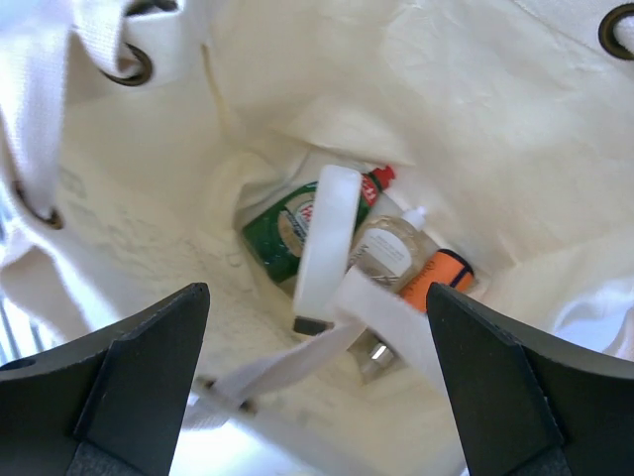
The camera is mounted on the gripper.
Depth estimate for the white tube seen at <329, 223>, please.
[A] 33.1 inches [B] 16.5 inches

B

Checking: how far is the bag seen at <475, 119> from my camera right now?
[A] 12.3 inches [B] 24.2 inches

A

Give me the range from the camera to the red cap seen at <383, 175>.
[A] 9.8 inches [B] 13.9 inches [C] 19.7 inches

C

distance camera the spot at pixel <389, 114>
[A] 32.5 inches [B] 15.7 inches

B

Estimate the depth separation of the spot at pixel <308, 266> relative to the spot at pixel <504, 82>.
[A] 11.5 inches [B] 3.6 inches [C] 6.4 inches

C

